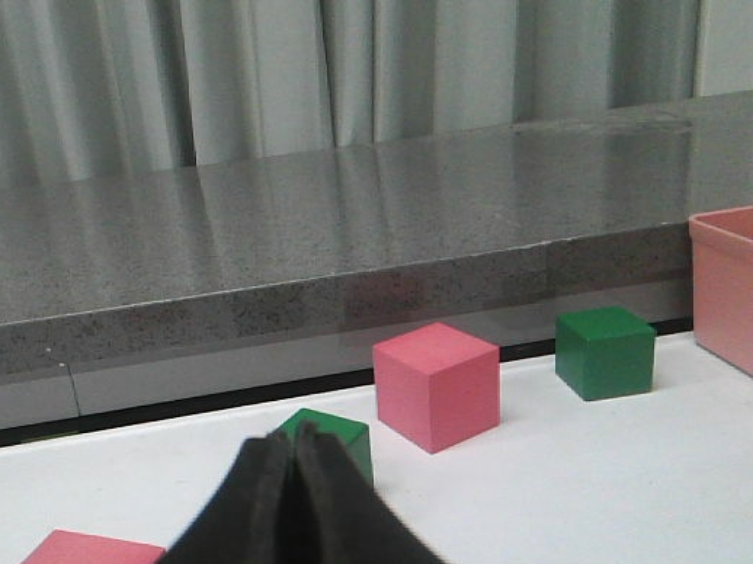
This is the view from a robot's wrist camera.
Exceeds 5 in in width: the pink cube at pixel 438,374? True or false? False.
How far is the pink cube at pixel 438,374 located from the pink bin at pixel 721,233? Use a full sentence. The distance of the pink cube at pixel 438,374 from the pink bin at pixel 721,233 is about 9.2 in.
